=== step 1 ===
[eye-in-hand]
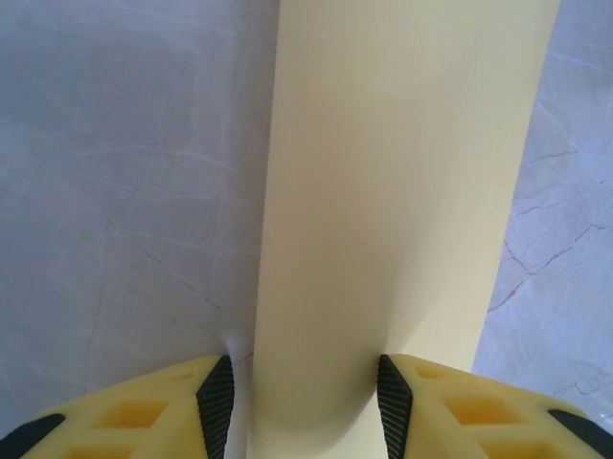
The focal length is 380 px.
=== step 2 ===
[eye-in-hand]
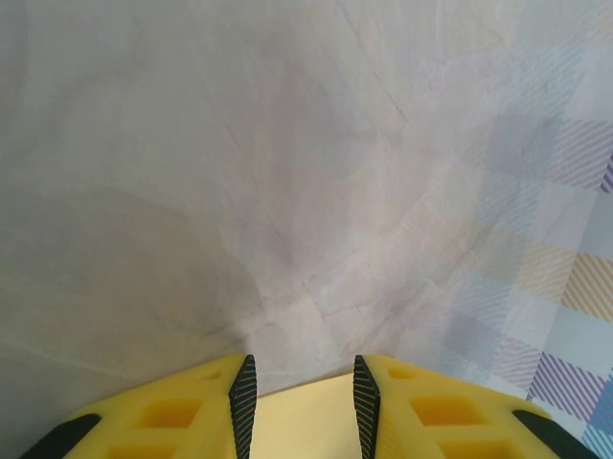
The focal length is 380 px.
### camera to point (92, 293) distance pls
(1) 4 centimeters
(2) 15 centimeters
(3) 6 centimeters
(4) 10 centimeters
3

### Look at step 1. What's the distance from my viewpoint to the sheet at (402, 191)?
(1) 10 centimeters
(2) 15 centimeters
1

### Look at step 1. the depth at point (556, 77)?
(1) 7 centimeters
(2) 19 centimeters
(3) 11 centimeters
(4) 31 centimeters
3

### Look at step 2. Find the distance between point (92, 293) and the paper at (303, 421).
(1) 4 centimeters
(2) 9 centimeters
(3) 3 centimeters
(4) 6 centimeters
2

